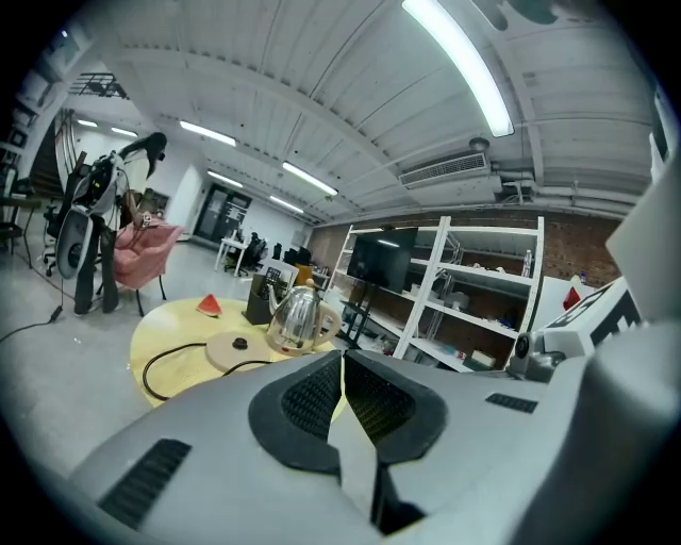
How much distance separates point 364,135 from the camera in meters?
1.854

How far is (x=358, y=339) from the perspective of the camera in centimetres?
206.5

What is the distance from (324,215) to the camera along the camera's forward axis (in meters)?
5.641

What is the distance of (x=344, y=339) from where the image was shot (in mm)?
2220

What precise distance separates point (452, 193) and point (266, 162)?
3735 mm

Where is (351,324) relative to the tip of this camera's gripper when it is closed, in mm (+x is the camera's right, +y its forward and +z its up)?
(136, 2152, -704)

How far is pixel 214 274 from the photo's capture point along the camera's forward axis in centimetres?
288.0

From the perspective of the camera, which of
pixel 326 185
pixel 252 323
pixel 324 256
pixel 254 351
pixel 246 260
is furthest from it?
pixel 324 256

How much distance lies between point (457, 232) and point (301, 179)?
3720mm

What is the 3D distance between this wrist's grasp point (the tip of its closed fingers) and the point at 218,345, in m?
0.369

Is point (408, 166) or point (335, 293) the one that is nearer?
point (408, 166)

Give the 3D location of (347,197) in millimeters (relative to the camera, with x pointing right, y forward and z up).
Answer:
(150, 4026, 1985)

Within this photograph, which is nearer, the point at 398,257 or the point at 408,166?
the point at 398,257

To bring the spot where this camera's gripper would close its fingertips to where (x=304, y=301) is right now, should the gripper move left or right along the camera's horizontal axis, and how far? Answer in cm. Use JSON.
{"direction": "left", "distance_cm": 11.6}

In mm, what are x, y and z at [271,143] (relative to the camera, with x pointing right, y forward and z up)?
(-1376, 2511, 2546)

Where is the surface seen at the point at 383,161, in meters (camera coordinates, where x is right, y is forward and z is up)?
(0.624, 2.079, 1.658)

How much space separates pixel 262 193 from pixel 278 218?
1.019 metres

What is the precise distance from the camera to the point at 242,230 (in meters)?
4.350

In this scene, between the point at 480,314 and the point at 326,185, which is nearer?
the point at 480,314

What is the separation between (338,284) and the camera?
3310 mm

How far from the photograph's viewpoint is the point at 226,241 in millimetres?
3203

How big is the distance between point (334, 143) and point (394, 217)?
189.4 cm

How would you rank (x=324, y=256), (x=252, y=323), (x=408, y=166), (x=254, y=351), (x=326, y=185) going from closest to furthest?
1. (x=254, y=351)
2. (x=252, y=323)
3. (x=408, y=166)
4. (x=326, y=185)
5. (x=324, y=256)

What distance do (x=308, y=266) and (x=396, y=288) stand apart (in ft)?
4.678

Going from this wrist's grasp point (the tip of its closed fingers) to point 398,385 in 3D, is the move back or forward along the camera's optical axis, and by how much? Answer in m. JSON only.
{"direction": "back", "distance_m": 0.048}

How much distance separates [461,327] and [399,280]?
1.037 meters

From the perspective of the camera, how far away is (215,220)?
4451 mm
